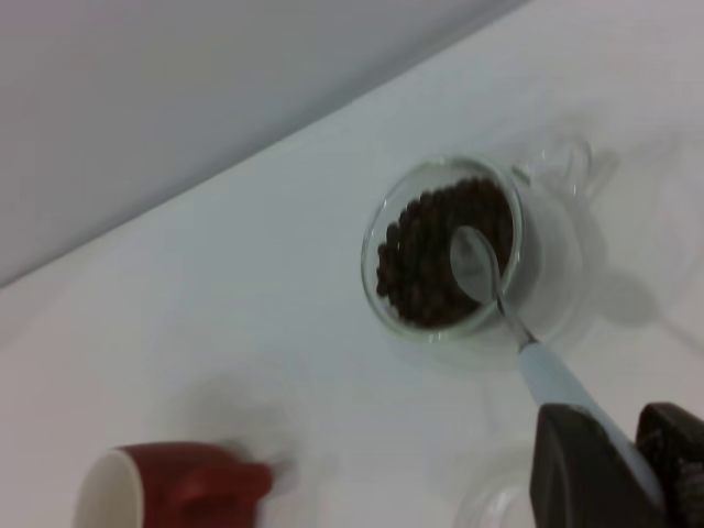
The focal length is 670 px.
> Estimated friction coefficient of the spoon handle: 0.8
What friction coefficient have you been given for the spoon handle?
The spoon handle's estimated friction coefficient is 0.8.
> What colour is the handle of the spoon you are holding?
Light blue
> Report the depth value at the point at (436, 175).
334 mm from the camera.
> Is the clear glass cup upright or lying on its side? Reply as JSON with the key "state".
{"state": "upright"}
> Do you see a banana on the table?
No, there isn't one.
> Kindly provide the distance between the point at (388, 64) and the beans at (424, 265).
Best guess: 219 mm.
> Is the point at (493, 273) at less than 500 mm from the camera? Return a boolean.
true
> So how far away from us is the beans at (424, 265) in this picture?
Estimated at 309 mm.
